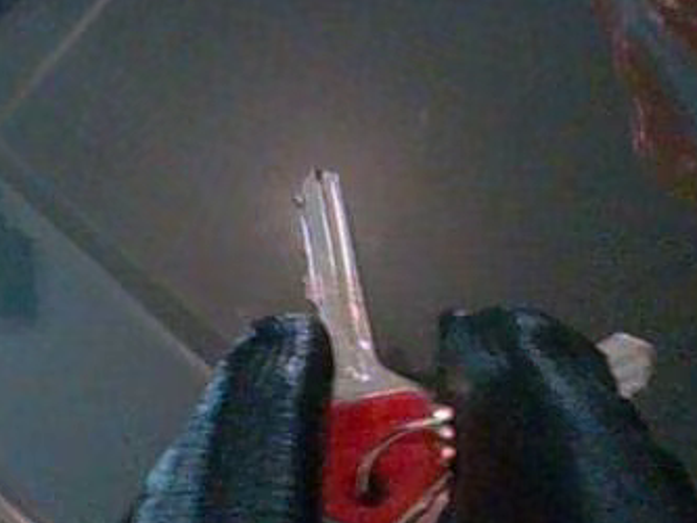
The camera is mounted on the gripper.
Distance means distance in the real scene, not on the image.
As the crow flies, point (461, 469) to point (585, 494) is 2.6 cm.
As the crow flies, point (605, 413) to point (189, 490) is 3.6 cm.
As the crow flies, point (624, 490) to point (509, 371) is 1.8 cm.
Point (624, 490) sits 6.7 cm from the camera.
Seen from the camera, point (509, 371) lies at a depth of 8.2 cm.
